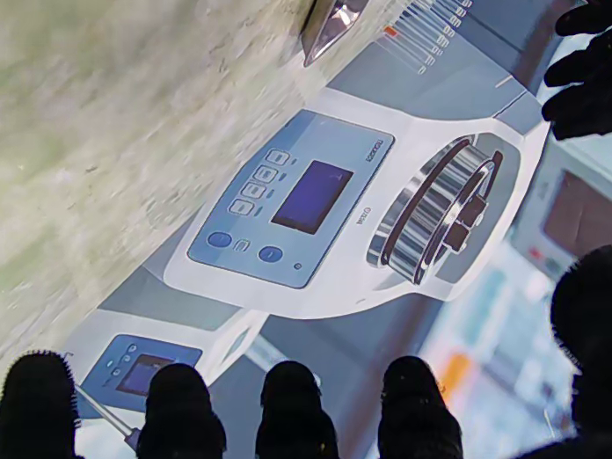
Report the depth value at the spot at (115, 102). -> 0.262 metres
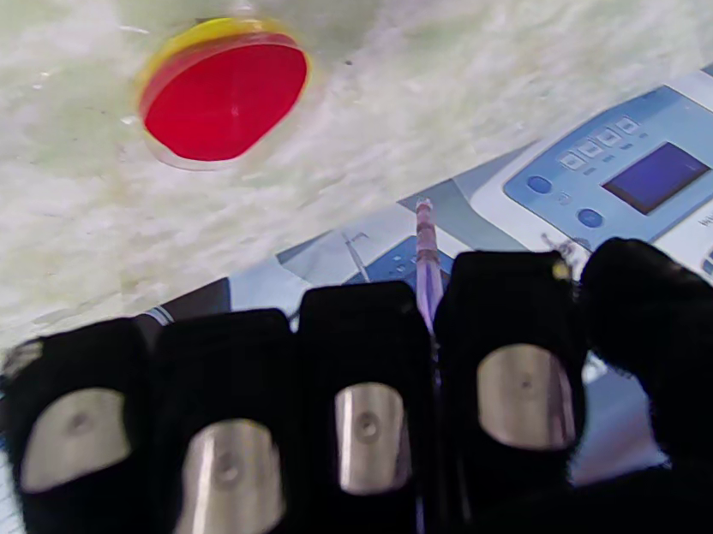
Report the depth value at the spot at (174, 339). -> 0.072 metres
